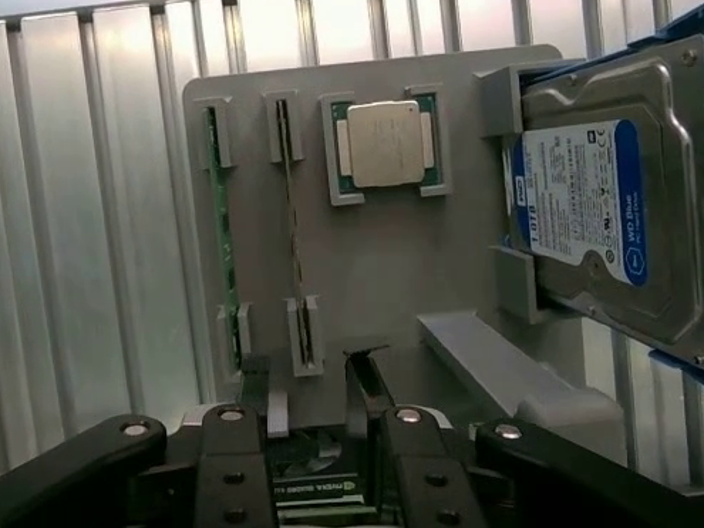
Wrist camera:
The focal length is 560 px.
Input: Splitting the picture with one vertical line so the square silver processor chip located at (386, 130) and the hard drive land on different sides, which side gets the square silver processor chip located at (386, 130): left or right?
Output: left
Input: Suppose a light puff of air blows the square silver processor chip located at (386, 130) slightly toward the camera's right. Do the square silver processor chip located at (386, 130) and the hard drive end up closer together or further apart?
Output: closer together
